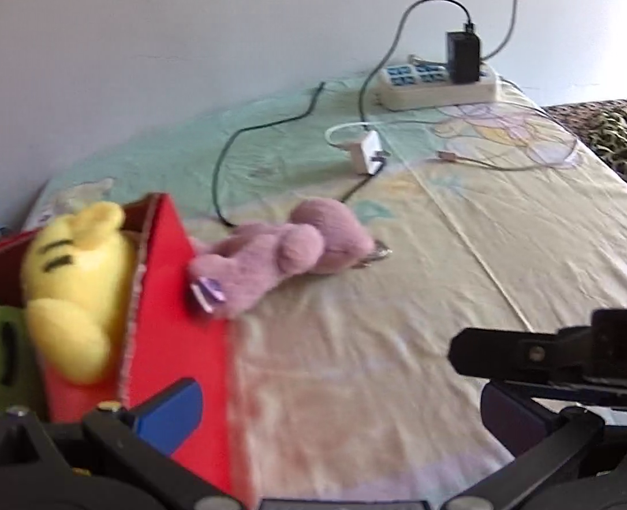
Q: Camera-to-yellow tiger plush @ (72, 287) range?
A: Around 0.182 m.
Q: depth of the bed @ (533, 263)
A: The camera is 0.319 m from the bed @ (533, 263).
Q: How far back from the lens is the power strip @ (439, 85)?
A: Around 0.511 m.
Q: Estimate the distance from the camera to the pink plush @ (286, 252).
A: Approximately 0.280 m.
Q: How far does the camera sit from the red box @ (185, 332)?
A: 0.239 m or so.
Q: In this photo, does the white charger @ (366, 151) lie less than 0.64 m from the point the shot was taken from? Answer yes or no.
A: Yes.
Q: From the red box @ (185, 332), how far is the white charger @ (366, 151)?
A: I get 0.273 m.
